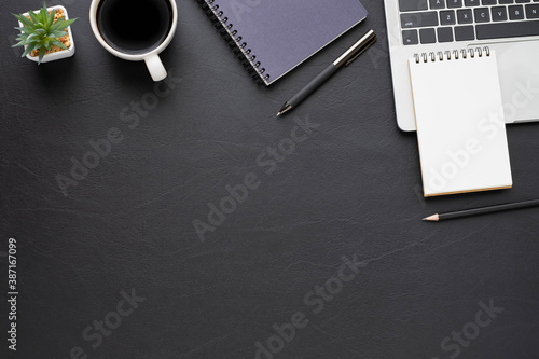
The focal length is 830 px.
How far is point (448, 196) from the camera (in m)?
0.89
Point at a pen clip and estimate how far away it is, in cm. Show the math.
Position in the image: (362, 49)
Endpoints: (345, 66), (375, 36)
Apparent size = sqrt((375 - 345)**2 + (66 - 36)**2) = 42 px
True size ~ 4.6 cm
Depth = focal length * true size / apparent size = 830 * 4.6 / 42 = 90.9 cm
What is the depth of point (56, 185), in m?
0.89
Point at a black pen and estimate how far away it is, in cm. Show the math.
Position in the image: (330, 70)
Endpoints: (277, 114), (374, 33)
Apparent size = sqrt((374 - 277)**2 + (114 - 33)**2) = 126 px
True size ~ 13.6 cm
Depth = focal length * true size / apparent size = 830 * 13.6 / 126 = 89.6 cm
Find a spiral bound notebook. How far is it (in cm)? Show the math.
Position in the image: (459, 122)
Endpoints: (450, 52), (470, 191)
Apparent size = sqrt((470 - 450)**2 + (191 - 52)**2) = 140 px
True size ~ 14.9 cm
Depth = focal length * true size / apparent size = 830 * 14.9 / 140 = 88.3 cm
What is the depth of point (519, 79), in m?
0.89
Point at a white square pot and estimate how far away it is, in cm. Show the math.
Position in the image: (59, 52)
Endpoints: (51, 60), (60, 5)
Apparent size = sqrt((60 - 51)**2 + (60 - 5)**2) = 56 px
True size ~ 5.9 cm
Depth = focal length * true size / apparent size = 830 * 5.9 / 56 = 87.4 cm
